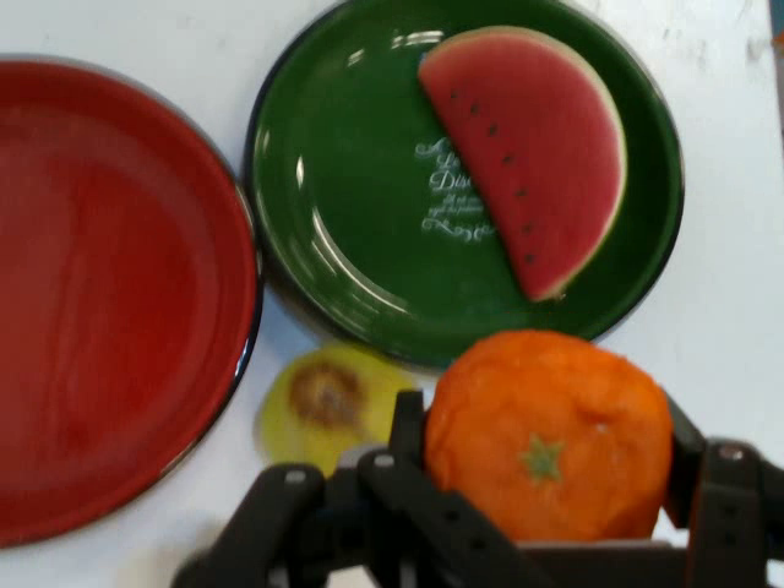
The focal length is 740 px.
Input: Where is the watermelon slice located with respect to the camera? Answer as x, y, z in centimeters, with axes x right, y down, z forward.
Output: (7.0, -9.0, 37.8)
